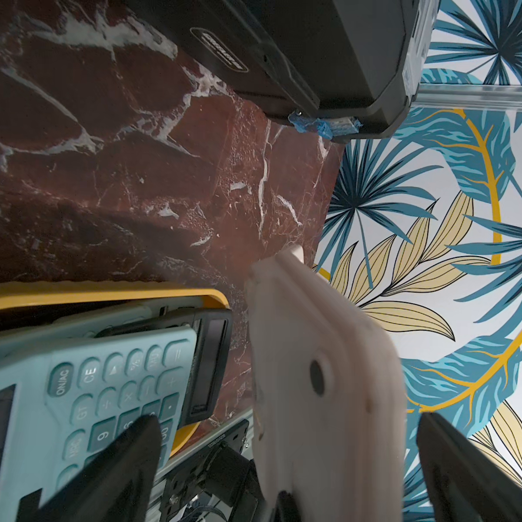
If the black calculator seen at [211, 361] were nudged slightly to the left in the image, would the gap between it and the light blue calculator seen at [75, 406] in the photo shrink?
Yes
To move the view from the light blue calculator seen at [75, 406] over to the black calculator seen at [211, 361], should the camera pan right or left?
Right
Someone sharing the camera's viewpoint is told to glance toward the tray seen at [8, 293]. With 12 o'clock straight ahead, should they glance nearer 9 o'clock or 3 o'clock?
9 o'clock
